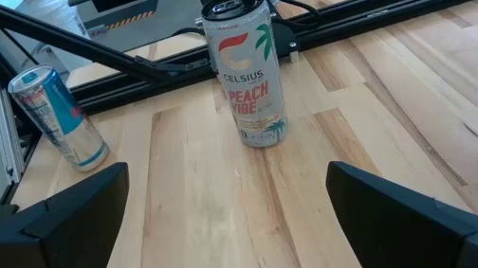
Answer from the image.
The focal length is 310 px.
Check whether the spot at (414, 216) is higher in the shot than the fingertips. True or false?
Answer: False
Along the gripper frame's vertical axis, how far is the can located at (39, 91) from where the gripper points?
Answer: 1.1 inches down
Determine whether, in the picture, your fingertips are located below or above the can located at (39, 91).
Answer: Below
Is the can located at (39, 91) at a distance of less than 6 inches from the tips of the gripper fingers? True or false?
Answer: False
